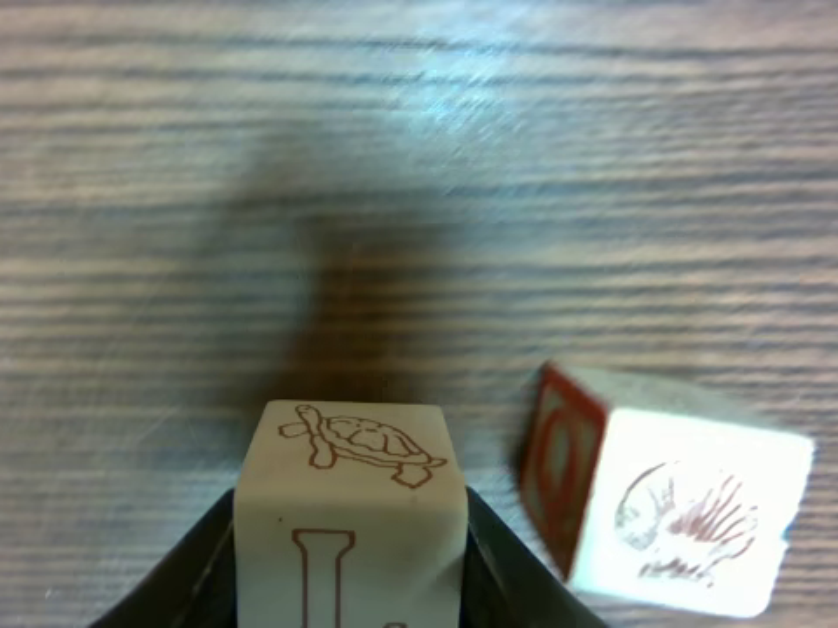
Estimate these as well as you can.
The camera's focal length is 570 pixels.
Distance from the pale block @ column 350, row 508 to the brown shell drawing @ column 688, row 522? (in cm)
Just about 5.1 cm.
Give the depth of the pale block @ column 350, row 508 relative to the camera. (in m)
Maybe 0.075 m.
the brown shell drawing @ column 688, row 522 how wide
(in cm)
roughly 2.1 cm
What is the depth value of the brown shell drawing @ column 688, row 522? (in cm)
8.3 cm.
